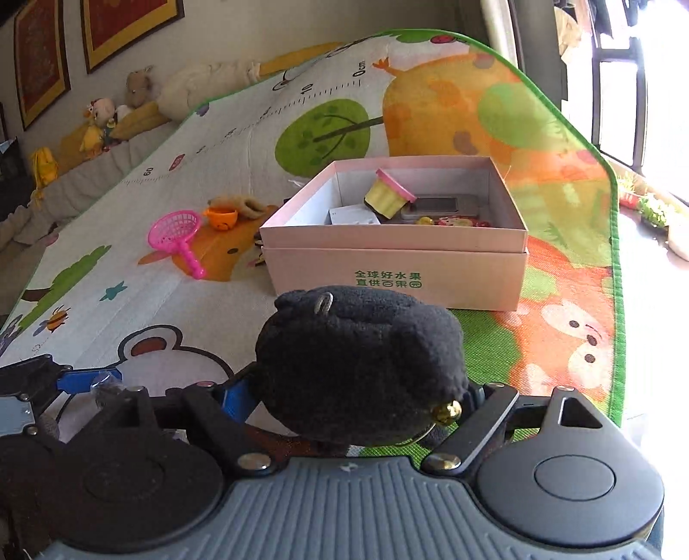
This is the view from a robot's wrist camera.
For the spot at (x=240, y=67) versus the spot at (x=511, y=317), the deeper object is the spot at (x=240, y=67).
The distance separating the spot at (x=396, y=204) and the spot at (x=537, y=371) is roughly 23.6 centimetres.
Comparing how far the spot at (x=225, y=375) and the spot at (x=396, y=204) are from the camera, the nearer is the spot at (x=225, y=375).
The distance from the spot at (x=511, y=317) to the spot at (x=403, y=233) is 10.5 centimetres.
